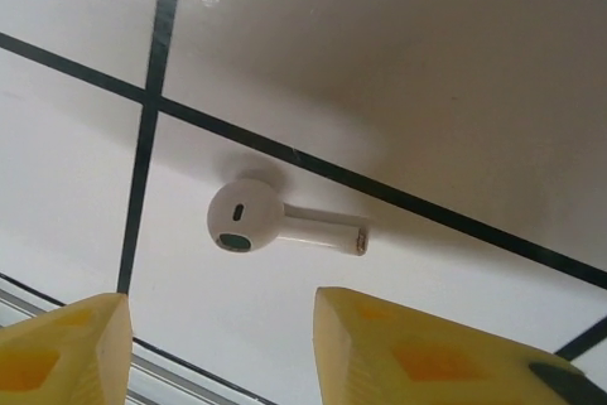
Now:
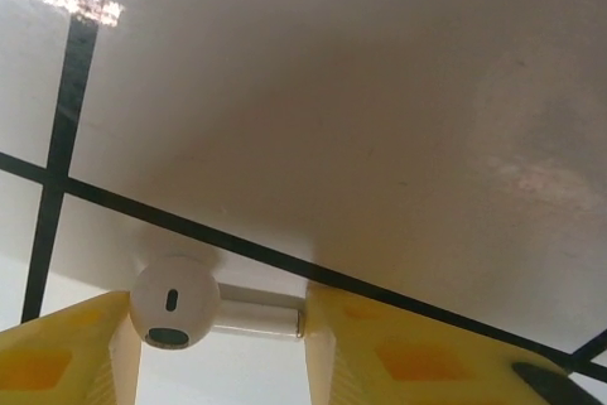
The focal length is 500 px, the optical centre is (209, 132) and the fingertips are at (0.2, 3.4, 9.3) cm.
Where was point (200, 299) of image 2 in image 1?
[263, 214]
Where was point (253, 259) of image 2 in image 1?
[319, 175]
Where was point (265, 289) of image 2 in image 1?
[330, 205]
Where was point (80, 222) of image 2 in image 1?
[171, 137]
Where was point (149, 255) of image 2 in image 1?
[230, 169]
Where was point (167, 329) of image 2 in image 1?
[233, 235]
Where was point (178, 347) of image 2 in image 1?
[242, 251]
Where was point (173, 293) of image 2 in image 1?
[240, 207]
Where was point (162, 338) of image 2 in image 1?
[229, 243]
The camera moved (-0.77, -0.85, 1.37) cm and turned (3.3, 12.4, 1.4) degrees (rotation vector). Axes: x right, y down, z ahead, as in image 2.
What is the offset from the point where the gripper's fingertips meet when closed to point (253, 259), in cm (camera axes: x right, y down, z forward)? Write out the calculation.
In image 1: (319, 175)
Lens distortion: small
Corrected for the turn = (319, 175) rotated by (-3.3, -12.4, -1.4) degrees = (211, 202)
Disparity in y = 202 - 259 = -57 px
Pixels from centre = 202 - 132 = 70 px
Depth = (focal length × move down - pixels from centre × move ahead) / disparity = (500 × (-0.85) - 70 × 1.37) / (-57) = (-425 - 95.9) / (-57) = -520.9 / (-57) = 9.1 cm
Right of the camera = (x - centre x) × depth / focal length = (253 - 209) × 9.1 / 500 = 0.8 cm
Down from the camera = (y - centre y) × depth / focal length = (259 - 132) × 9.1 / 500 = 2.3 cm
From the fingertips = (right, down, depth) - fingertips = (0.8, 2.3, 9.1) - (0.2, 3.4, 9.3) = (0.6, -1.1, -0.2) cm
Between the fingers? maybe
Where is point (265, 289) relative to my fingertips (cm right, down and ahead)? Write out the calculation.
In image 1: (330, 205)
Lens distortion: small
Corrected for the turn = (330, 205) rotated by (-3.3, -12.4, -1.4) degrees = (222, 231)
Disparity in y = 231 - 289 = -58 px
Pixels from centre = 231 - 132 = 99 px
Depth = (focal length × move down - pixels from centre × move ahead) / disparity = (500 × (-0.85) - 99 × 1.37) / (-58) = (-425 - 135.63) / (-58) = -560.63 / (-58) = 9.7 cm
Right of the camera = (x - centre x) × depth / focal length = (265 - 209) × 9.7 / 500 = 1.1 cm
Down from the camera = (y - centre y) × depth / focal length = (289 - 132) × 9.7 / 500 = 3.0 cm
From the fingertips = (right, down, depth) - fingertips = (1.1, 3.0, 9.7) - (0.2, 3.4, 9.3) = (0.9, -0.4, 0.4) cm
Between the fingers? maybe
